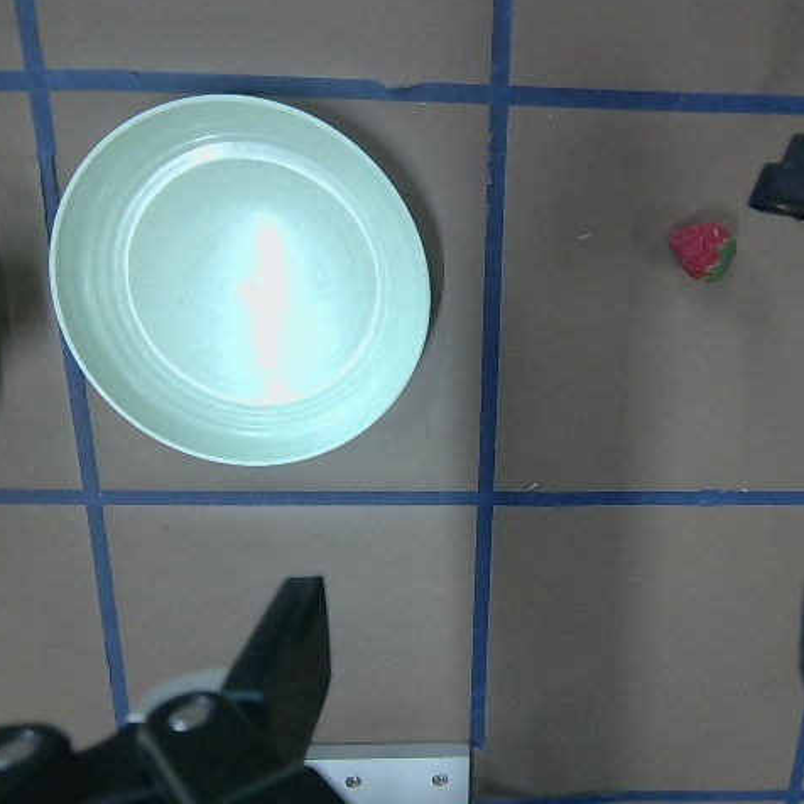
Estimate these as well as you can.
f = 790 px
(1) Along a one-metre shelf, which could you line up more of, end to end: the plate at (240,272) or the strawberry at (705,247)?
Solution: The strawberry.
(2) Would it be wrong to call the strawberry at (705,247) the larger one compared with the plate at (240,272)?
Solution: Yes.
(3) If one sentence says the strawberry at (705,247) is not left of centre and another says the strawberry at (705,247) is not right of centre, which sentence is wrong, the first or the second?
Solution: The second.
